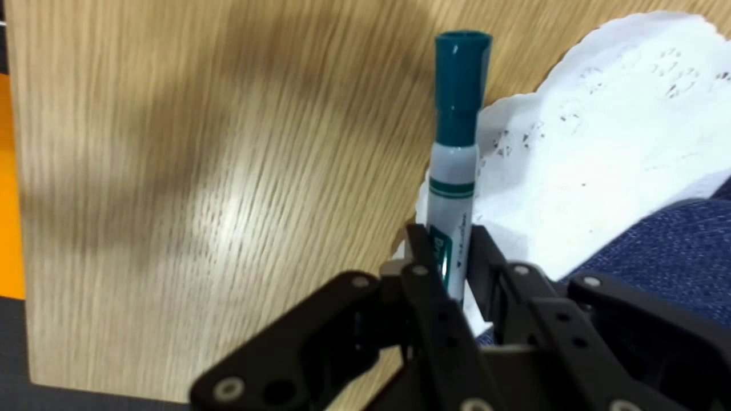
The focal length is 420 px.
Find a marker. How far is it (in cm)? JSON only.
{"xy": [463, 46], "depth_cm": 12.7}
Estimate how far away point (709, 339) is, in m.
0.10
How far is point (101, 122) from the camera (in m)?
0.18
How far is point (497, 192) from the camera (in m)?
0.21
